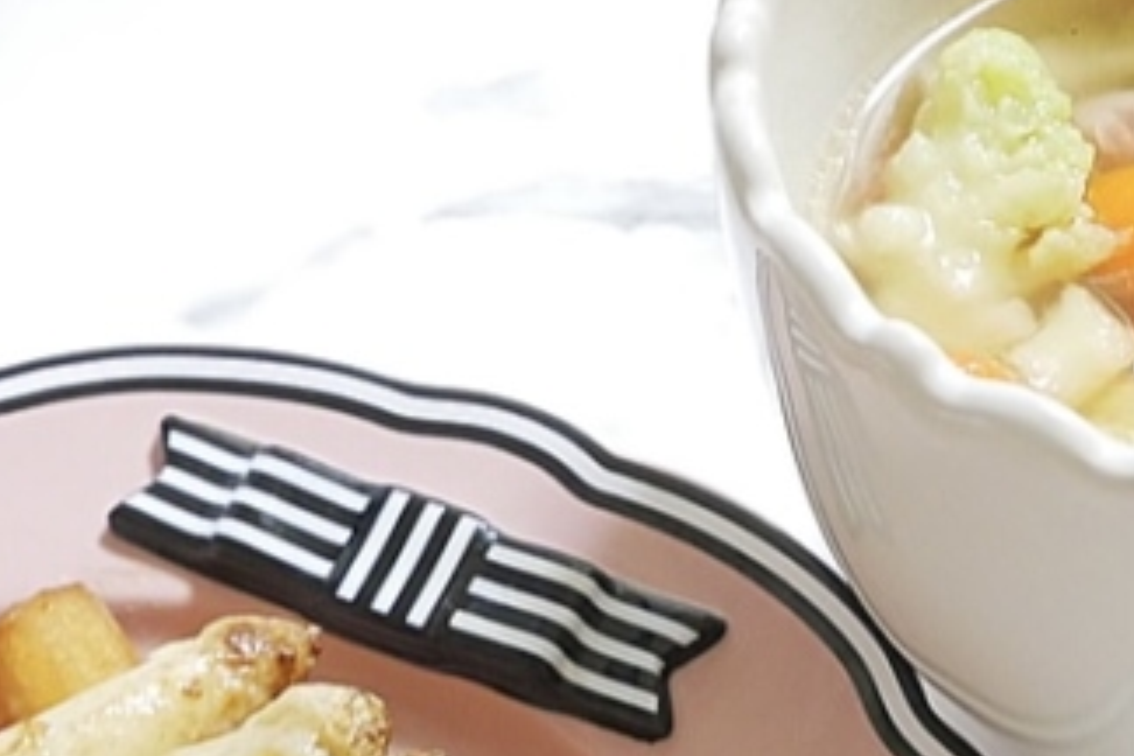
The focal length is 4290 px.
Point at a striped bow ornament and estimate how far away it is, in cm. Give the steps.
Location: (414, 579)
Opposite edges: (141, 488), (673, 670)
Apparent span = √((673 − 141)² + (670 − 488)²) = 562 px
Physical span ≈ 5.9 cm
Depth = focal length × physical span / apparent span = 4290 × 5.9 / 562 = 45.0 cm
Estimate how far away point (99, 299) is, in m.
0.50
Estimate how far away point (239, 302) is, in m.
0.50
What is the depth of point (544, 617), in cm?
44.3
